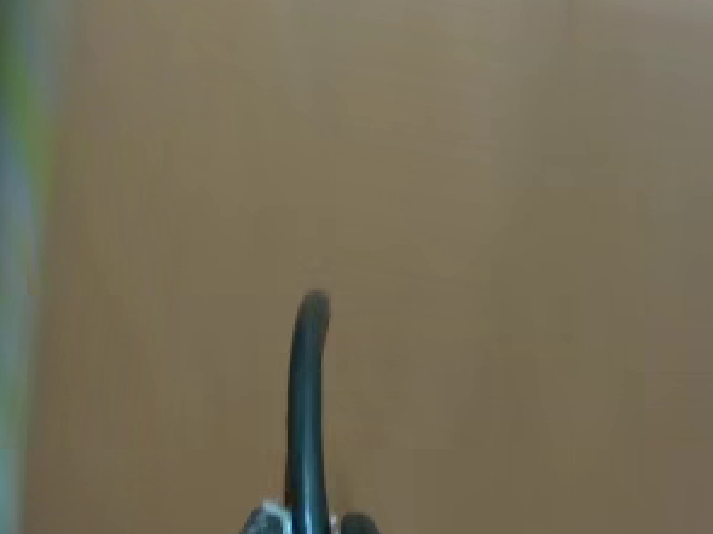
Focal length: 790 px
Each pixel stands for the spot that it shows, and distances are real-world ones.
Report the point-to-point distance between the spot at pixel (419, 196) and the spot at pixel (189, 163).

9.3 centimeters

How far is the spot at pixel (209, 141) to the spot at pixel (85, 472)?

15.7 centimeters

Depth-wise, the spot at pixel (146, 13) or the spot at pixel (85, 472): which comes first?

The spot at pixel (146, 13)

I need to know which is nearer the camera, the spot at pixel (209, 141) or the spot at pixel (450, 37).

The spot at pixel (450, 37)

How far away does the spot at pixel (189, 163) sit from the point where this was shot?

25.2 centimeters

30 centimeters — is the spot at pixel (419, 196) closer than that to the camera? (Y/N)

Y

